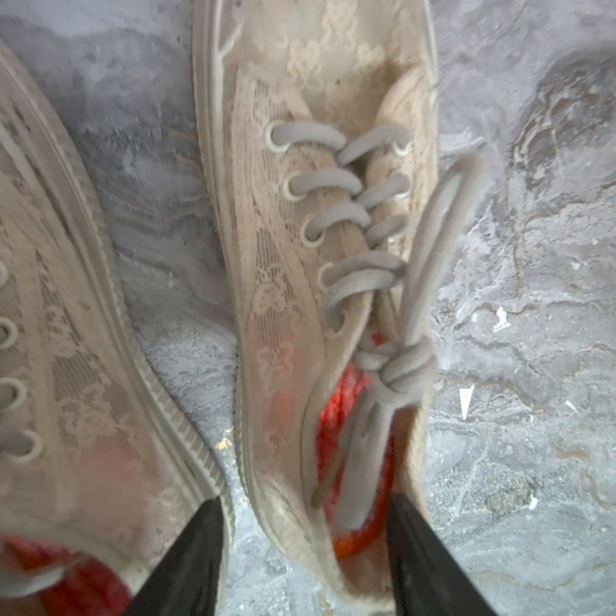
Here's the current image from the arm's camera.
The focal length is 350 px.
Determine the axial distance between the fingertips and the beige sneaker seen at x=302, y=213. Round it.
~5 cm
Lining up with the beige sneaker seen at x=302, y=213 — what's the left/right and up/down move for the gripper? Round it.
left 0 cm and up 7 cm
